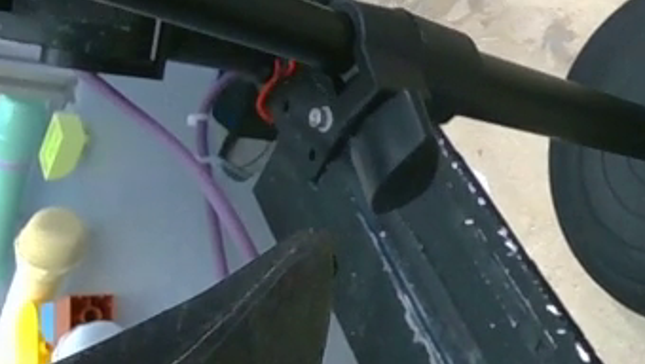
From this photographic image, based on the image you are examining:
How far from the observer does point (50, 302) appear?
71.5 cm

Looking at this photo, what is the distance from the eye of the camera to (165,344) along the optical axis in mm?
98

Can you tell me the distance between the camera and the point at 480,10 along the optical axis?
13.84 inches

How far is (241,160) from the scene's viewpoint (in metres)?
0.510

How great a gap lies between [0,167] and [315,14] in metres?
0.705

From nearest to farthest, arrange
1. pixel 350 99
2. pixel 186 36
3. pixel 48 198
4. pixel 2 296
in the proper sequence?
pixel 350 99 < pixel 186 36 < pixel 48 198 < pixel 2 296

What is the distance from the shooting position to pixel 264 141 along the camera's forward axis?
0.490m

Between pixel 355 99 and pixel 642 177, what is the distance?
0.423ft

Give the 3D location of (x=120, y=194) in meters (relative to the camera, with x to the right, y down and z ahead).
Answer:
(-0.147, 0.008, 0.669)

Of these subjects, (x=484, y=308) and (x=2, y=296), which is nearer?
(x=484, y=308)

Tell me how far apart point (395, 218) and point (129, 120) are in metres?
0.331

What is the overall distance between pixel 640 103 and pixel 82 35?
24.5cm

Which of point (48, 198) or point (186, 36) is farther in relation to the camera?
point (48, 198)

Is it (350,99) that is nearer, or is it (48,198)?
(350,99)

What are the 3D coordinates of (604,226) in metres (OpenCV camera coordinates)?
(0.096, 0.016, 0.271)

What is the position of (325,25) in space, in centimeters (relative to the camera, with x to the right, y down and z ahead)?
(0.1, -3.3, 17.4)

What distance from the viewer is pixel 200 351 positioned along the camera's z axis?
0.094 metres

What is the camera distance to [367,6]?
0.183 metres

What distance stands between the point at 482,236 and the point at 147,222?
1.110 ft

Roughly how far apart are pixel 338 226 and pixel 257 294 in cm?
31.1

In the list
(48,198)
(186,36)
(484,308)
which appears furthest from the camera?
(48,198)

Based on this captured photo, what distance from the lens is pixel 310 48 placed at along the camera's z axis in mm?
174

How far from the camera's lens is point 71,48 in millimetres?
390
